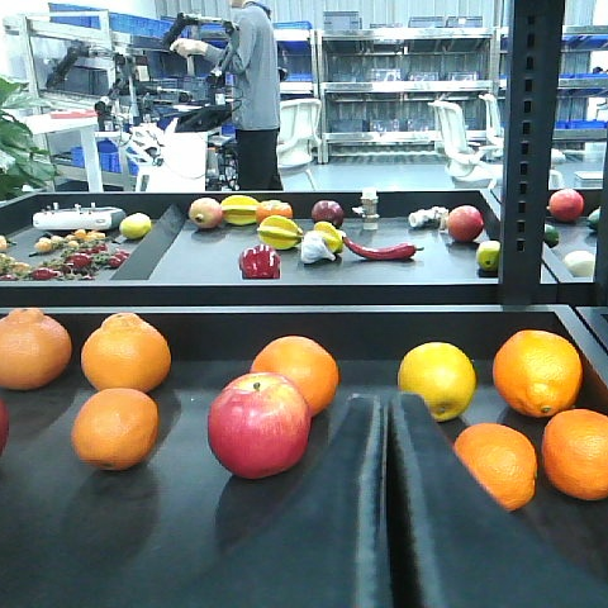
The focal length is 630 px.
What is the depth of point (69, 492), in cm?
57.3
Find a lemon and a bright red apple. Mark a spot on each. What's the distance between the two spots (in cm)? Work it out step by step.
Lemon: at (437, 380), depth: about 64.8 cm
Bright red apple: at (257, 424), depth: about 55.7 cm
Offset in the image plane: about 16.7 cm
Depth offset = 64.8 - 55.7 = 9.1 cm
Distance = sqrt(offset in the image plane^2 + depth offset^2) = sqrt(16.7^2 + 9.1^2) = 19.0 cm
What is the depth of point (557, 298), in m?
0.90
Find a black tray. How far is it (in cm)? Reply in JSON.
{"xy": [169, 531], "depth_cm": 52.3}
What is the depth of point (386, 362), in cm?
81.6
